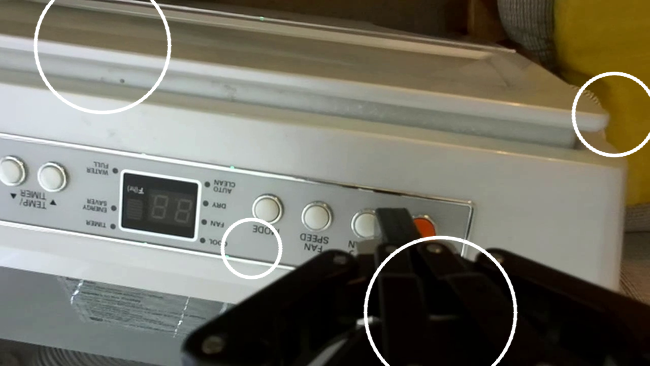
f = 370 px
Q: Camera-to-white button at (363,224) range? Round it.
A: 19 cm
